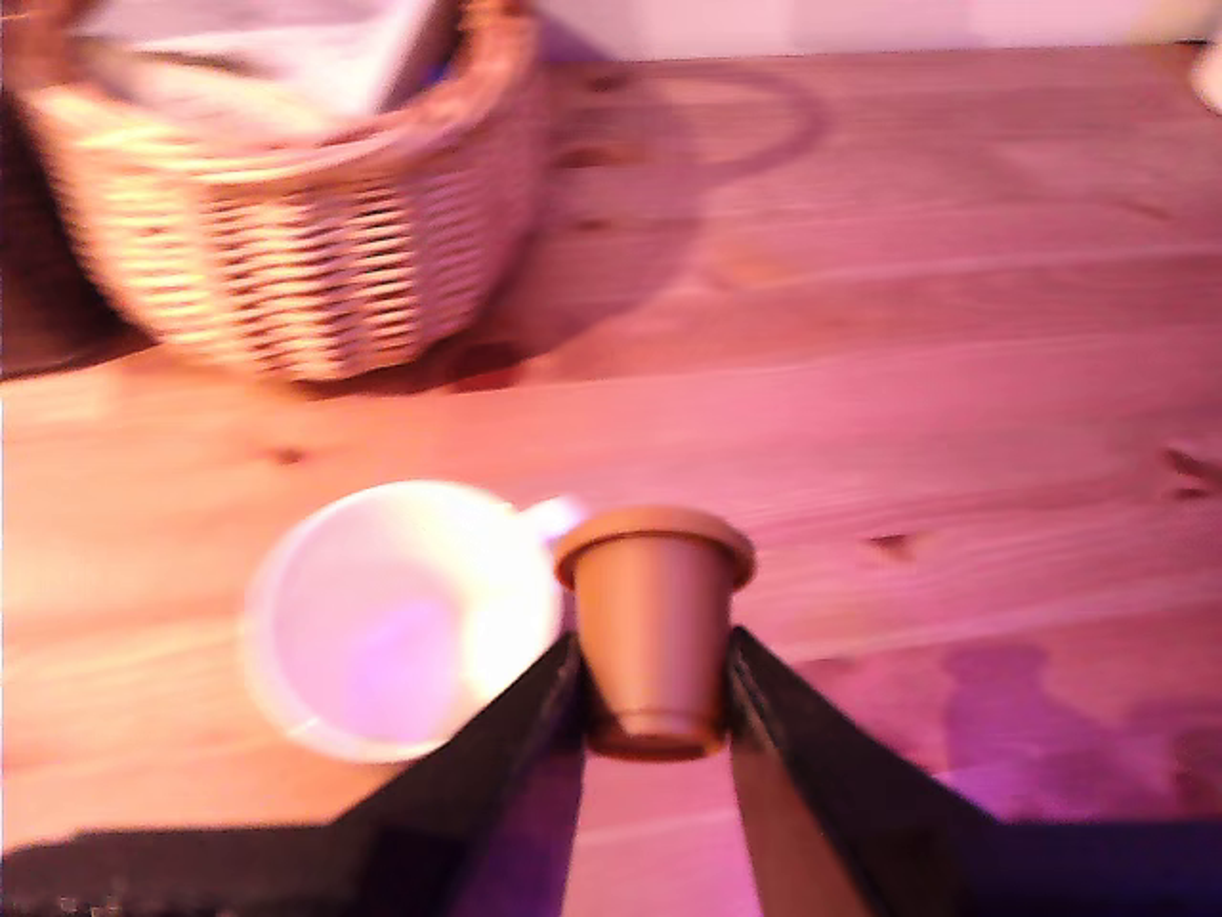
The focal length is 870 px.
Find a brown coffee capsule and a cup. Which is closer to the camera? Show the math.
Brown coffee capsule: pixel (652, 619), depth: about 11.5 cm
Cup: pixel (390, 616), depth: about 31.3 cm
Comparison: 11.5 < 31.3
Answer: brown coffee capsule
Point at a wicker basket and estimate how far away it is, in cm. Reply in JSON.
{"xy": [289, 213], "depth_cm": 28.6}
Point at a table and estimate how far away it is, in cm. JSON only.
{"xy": [955, 383], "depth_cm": 40.7}
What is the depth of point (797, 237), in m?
0.453
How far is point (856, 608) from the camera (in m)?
0.341
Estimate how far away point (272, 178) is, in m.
0.271
